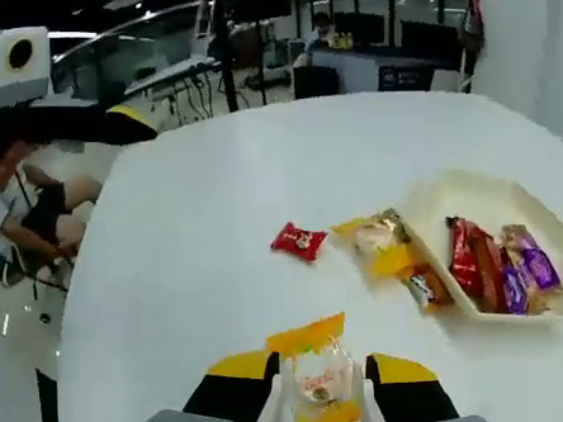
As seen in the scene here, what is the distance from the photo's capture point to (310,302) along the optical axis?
198 mm

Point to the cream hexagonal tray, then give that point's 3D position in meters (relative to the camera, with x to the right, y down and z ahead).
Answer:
(476,191), at (0.232, -0.028, 0.262)

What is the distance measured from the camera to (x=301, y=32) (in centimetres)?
430.1

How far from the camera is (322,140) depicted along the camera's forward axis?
1.418 ft

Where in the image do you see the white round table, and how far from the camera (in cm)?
(216,183), 35.5 cm

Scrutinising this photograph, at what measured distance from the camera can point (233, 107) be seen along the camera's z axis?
0.923m

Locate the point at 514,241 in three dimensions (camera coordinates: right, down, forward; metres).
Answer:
(0.228, 0.025, 0.190)

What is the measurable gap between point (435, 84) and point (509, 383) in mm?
2529

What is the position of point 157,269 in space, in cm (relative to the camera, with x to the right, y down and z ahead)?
(-12.4, 5.5, 24.2)

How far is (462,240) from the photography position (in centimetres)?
19.9

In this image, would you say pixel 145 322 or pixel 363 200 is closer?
pixel 145 322

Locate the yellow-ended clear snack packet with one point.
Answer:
(320, 379)

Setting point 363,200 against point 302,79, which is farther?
point 302,79

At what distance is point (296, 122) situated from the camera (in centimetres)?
51.1

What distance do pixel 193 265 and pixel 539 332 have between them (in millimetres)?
324

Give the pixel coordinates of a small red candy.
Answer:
(299,241)

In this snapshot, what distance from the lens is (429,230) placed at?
0.766ft

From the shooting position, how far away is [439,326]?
0.529 ft

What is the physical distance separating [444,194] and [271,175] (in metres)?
0.217

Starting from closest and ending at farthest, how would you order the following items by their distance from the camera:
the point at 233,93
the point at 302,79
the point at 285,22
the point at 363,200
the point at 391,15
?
1. the point at 363,200
2. the point at 233,93
3. the point at 302,79
4. the point at 391,15
5. the point at 285,22

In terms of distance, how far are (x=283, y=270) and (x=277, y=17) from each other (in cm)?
275.6
